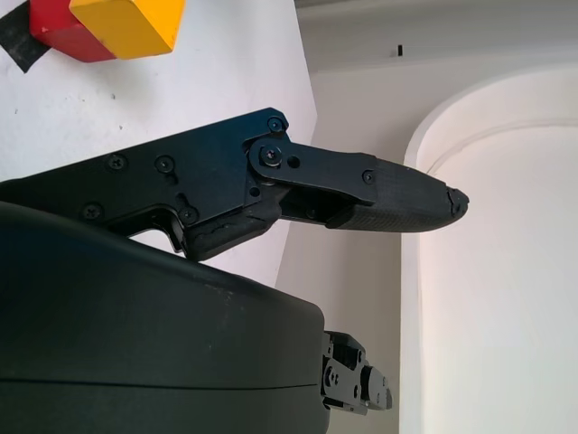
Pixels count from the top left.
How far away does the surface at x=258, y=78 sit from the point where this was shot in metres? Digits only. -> 0.624
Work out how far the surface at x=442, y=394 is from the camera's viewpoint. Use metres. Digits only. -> 0.746
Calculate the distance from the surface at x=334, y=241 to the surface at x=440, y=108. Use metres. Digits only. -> 0.498
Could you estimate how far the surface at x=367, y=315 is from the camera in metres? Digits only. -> 0.898
